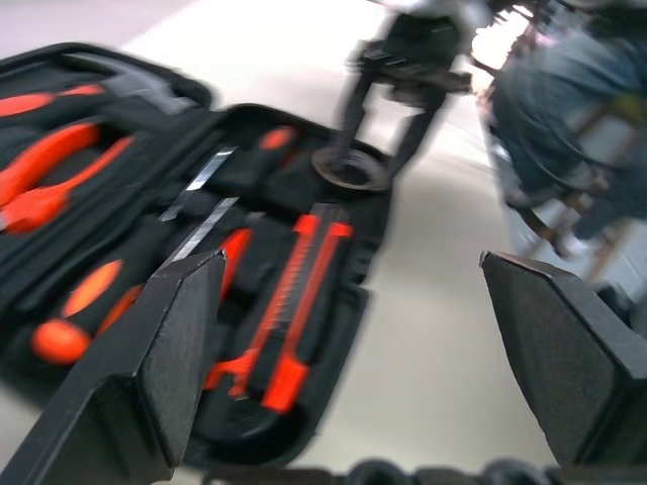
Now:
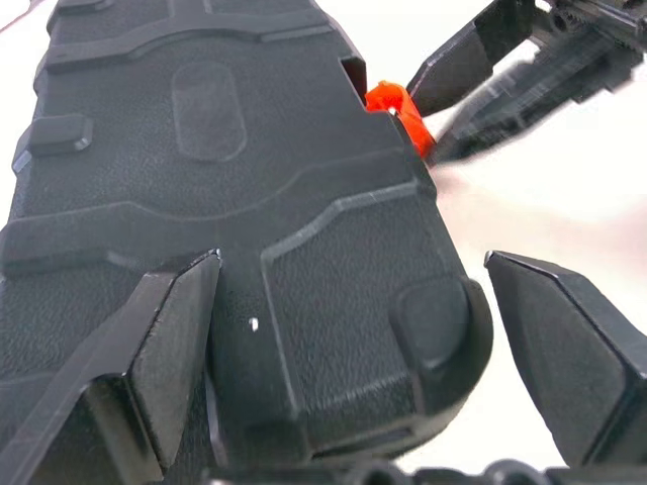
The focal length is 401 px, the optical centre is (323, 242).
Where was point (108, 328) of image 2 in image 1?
on the gripper
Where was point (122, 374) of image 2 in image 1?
on the gripper
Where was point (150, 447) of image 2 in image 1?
on the gripper
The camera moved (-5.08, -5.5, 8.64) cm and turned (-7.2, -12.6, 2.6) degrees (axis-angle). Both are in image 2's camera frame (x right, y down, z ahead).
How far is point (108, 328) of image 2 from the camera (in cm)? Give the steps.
Same point in image 1: it moves with the camera, so can't triangulate
Depth by eye ≈ 6.5 cm
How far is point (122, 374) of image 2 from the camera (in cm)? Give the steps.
Same point in image 1: it moves with the camera, so can't triangulate
Depth by eye ≈ 5.7 cm
